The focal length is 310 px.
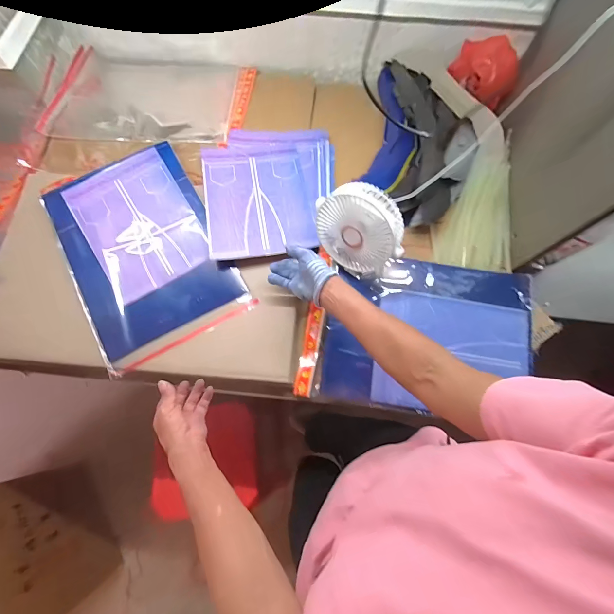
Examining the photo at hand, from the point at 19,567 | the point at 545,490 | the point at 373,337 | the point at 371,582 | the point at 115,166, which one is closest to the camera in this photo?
the point at 545,490

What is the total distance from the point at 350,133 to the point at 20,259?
0.769 metres

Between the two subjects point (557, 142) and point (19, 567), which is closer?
point (557, 142)

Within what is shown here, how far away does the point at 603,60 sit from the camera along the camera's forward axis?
44.2 cm

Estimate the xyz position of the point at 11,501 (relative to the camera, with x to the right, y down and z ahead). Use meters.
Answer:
(-0.834, 0.549, 0.870)

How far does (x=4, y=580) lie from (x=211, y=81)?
53.99 inches

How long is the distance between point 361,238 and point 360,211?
0.045m

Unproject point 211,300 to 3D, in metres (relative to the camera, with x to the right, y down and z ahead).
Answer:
(-0.187, -0.012, 0.605)

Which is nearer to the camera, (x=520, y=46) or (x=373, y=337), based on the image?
(x=373, y=337)

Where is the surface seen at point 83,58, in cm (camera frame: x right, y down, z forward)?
(-59.0, -65.6, 81.3)

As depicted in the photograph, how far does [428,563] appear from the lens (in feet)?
0.635

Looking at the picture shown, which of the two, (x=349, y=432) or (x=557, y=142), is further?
(x=349, y=432)

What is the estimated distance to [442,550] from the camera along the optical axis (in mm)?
195

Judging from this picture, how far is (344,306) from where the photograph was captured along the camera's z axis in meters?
0.451

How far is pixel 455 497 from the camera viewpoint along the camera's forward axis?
0.732ft

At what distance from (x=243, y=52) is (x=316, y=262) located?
71.6cm

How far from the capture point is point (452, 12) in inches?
30.03

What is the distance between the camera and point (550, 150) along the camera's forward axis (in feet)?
1.910

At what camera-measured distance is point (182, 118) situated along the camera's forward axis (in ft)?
2.507

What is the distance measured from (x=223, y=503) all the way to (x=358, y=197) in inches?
17.84

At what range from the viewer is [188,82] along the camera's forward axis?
0.792 meters

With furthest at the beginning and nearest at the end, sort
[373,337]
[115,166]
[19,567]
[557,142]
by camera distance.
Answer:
[19,567] → [115,166] → [557,142] → [373,337]

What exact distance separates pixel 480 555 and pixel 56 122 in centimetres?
105.3
